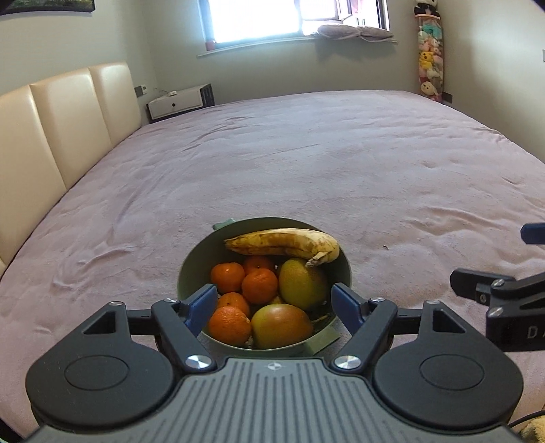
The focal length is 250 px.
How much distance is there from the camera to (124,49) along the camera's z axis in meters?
1.318

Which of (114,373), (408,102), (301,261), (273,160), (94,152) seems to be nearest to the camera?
(114,373)

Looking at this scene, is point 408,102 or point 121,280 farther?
point 408,102

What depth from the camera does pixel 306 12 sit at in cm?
233.7

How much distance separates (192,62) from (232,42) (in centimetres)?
39.6

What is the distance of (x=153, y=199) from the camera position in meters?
0.607

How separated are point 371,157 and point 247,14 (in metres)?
2.192

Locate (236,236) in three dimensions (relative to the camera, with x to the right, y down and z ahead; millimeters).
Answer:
(-52, 11, 348)

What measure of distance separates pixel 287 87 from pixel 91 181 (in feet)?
5.989

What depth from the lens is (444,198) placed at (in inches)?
17.27

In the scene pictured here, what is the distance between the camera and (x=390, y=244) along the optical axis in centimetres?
37.9

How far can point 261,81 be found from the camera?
6.570 ft

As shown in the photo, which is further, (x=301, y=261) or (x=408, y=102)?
(x=408, y=102)

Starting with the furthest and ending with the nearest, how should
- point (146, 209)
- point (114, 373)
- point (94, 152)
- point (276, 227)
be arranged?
1. point (94, 152)
2. point (146, 209)
3. point (276, 227)
4. point (114, 373)

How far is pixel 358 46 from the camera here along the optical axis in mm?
1798

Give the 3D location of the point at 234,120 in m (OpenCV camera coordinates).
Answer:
(-0.186, -0.498, 1.096)

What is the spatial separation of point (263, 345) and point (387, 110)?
3.663 ft

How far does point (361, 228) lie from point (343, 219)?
0.130ft

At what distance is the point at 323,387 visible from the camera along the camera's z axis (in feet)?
0.172

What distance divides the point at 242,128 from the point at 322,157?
18.18 inches

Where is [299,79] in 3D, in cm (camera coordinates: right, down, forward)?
(22.9, -133.6, 200.0)

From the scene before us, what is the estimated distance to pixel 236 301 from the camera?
0.979 feet

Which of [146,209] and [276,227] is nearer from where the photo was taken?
[276,227]
